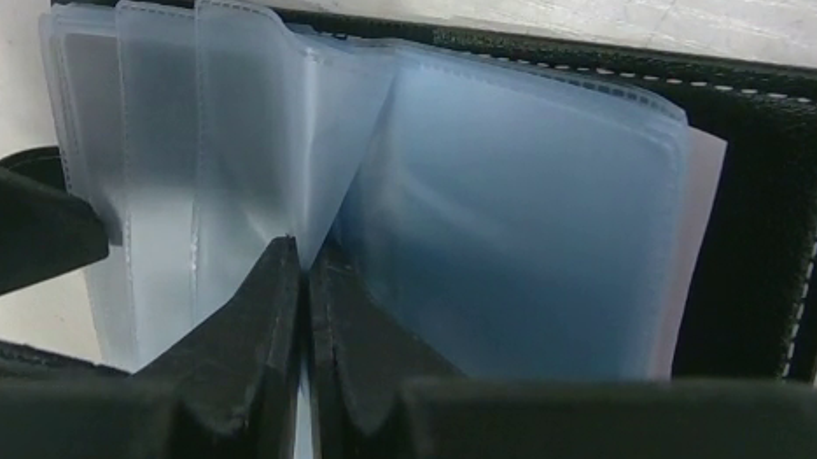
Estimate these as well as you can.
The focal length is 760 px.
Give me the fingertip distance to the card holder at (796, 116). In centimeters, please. 8.7
